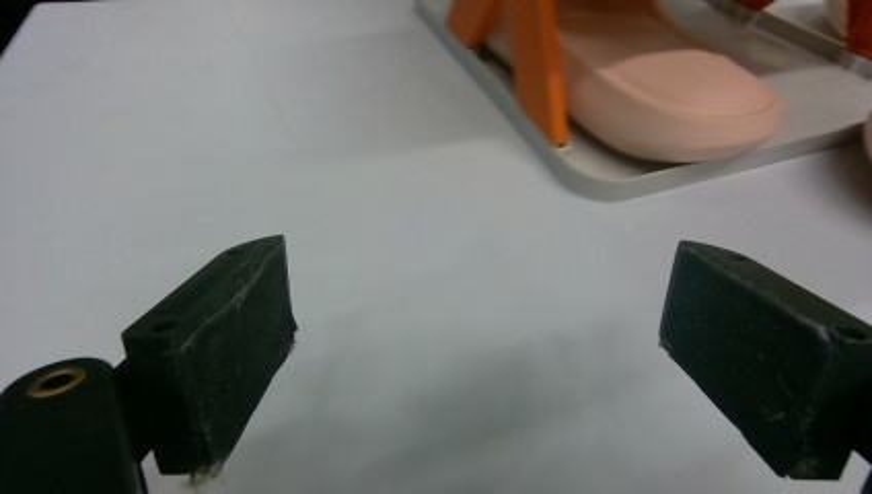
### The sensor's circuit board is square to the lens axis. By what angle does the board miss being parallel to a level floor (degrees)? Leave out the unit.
42

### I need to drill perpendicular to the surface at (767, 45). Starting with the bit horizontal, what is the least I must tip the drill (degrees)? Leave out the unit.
90

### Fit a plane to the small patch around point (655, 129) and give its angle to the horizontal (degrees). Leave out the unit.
69

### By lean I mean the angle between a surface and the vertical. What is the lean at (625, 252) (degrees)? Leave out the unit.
90

